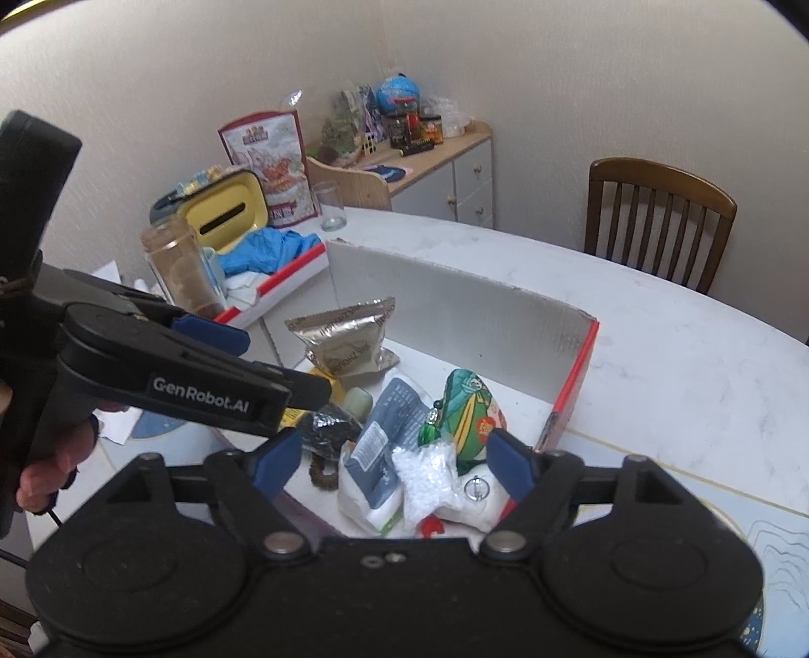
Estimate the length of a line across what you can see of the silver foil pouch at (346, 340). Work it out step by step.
Actual size ≈ 6.3 cm
Edges: (339, 308), (354, 375)
Size in the image = sqrt((354 - 339)^2 + (375 - 308)^2) = 69 px
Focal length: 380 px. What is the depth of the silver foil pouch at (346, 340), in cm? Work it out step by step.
Distance from the camera = focal length * actual size / size in the image = 380 * 6.3 / 69 = 34.7 cm
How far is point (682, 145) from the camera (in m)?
0.703
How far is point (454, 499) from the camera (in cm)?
23.3
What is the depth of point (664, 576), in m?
0.040
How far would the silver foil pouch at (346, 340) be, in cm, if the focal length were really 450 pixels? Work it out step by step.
Distance from the camera = focal length * actual size / size in the image = 450 * 6.3 / 69 = 41.1 cm
